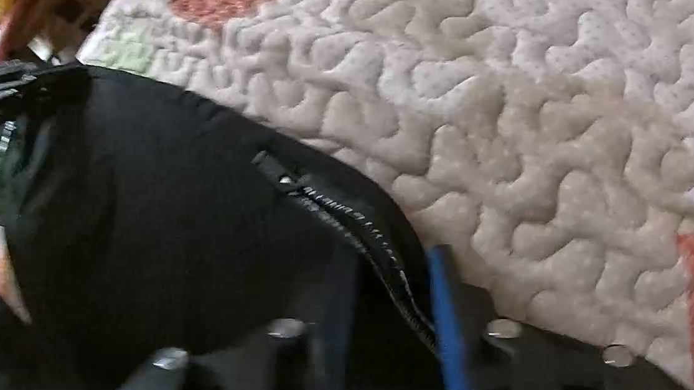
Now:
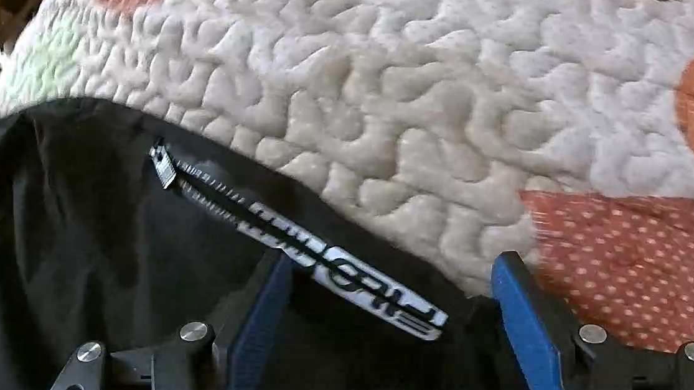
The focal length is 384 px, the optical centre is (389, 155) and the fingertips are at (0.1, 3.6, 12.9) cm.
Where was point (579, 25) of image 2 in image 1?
out of view
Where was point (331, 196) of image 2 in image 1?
[482, 242]
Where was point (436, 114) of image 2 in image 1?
[597, 155]
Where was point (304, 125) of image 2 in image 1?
[451, 164]
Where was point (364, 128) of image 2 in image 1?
[522, 169]
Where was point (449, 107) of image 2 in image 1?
[610, 148]
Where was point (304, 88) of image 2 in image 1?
[452, 123]
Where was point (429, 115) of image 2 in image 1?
[591, 157]
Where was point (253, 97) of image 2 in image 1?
[387, 129]
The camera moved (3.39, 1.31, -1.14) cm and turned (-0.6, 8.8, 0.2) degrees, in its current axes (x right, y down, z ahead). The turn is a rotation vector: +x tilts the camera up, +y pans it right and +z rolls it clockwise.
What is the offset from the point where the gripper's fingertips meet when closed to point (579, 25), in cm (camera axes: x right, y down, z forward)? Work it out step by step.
Match in image 1: out of view, so can't triangulate
Estimated depth ≈ 14.5 cm
Right of the camera ≈ 8.3 cm
Down from the camera ≈ -5.7 cm
From the fingertips = (right, down, depth) - fingertips = (8.3, -5.7, 14.5) - (0.1, 3.6, 12.9) = (8.2, -9.3, 1.6) cm
Between the fingers? no
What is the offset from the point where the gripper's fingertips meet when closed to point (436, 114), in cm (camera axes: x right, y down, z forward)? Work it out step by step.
Match in image 1: (597, 155)
Lens distortion: too large to triangulate
Estimated depth ≈ 13.7 cm
Right of the camera = (x - centre x) × depth / focal length = (436 - 389) × 13.7 / 384 = 1.7 cm
Down from the camera = (y - centre y) × depth / focal length = (114 - 155) × 13.7 / 384 = -1.5 cm
From the fingertips = (right, down, depth) - fingertips = (1.7, -1.5, 13.7) - (0.1, 3.6, 12.9) = (1.6, -5.1, 0.8) cm
Between the fingers? no
